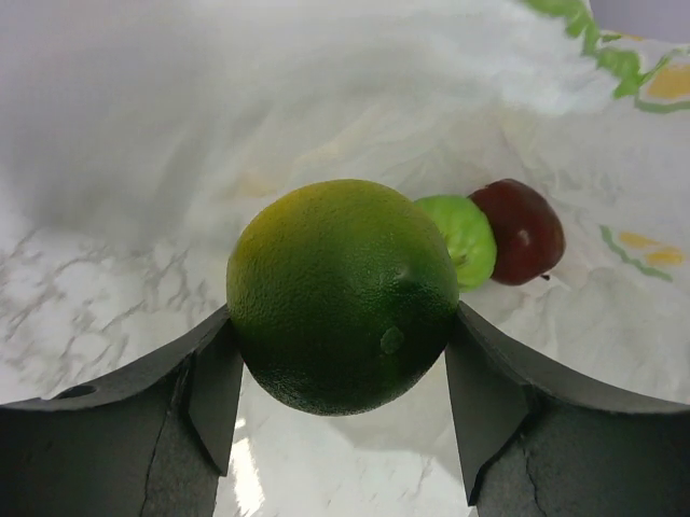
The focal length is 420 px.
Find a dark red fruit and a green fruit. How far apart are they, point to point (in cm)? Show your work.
Dark red fruit: at (525, 225), depth ≈ 31.3 cm
Green fruit: at (343, 293), depth ≈ 9.5 cm
Difference in the image plane ≈ 13.6 cm
Depth difference = 31.3 − 9.5 = 21.8 cm
Total distance = √(difference in the image plane² + depth difference²) = √(13.6² + 21.8²) = 25.7 cm
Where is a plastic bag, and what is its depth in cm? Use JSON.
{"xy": [156, 117], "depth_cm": 25.5}
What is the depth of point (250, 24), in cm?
30.0
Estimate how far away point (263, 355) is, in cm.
10.3
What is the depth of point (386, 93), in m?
0.359
